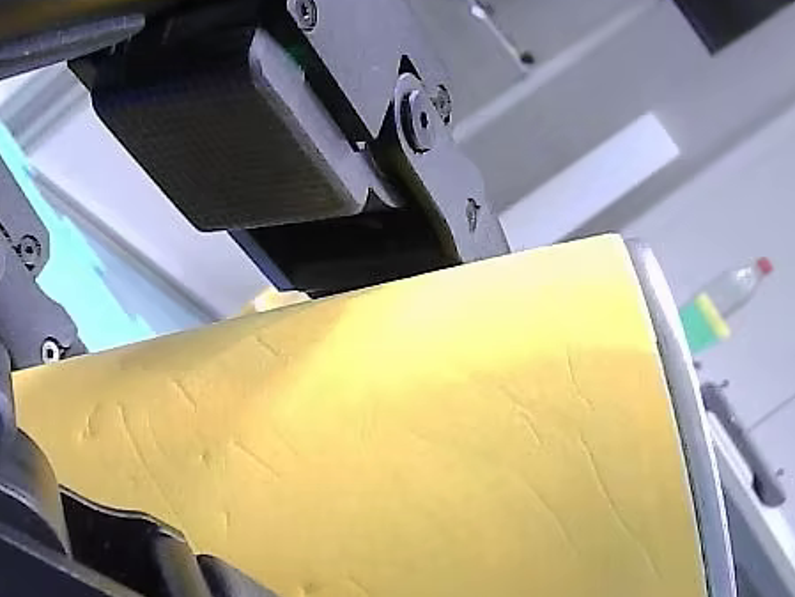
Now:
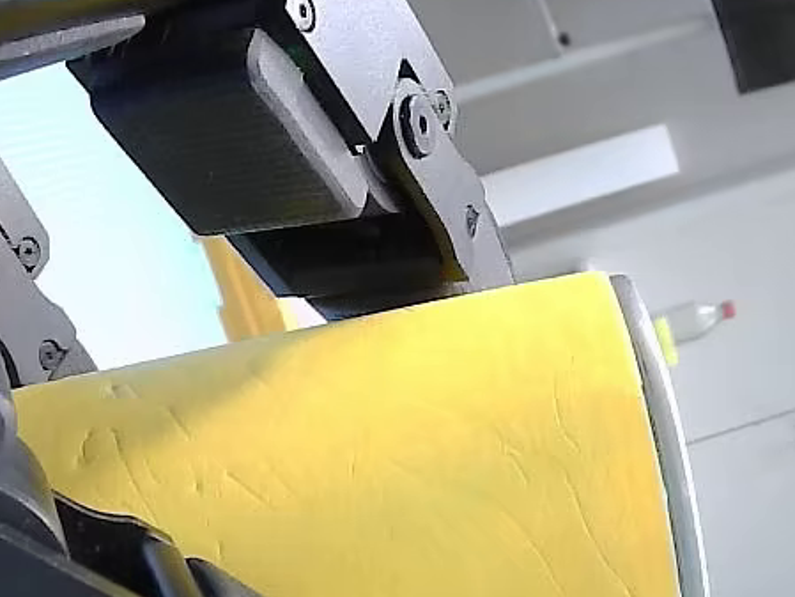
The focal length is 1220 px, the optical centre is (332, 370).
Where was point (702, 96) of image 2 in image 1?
[676, 71]
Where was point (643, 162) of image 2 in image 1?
[645, 154]
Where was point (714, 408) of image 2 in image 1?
[783, 371]
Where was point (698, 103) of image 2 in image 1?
[675, 79]
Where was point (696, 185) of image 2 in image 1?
[699, 160]
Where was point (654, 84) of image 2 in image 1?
[627, 74]
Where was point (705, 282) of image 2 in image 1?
[737, 251]
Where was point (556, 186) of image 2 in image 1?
[566, 206]
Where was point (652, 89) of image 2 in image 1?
[627, 80]
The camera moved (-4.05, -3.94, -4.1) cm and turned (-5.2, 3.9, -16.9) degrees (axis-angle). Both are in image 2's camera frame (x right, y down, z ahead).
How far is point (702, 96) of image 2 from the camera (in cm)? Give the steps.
Same point in image 1: (676, 71)
Lens distortion: too large to triangulate
Estimated depth ~ 232.5 cm
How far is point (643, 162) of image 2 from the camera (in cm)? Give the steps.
Same point in image 1: (645, 154)
Lens distortion: too large to triangulate
Estimated depth ~ 243.3 cm
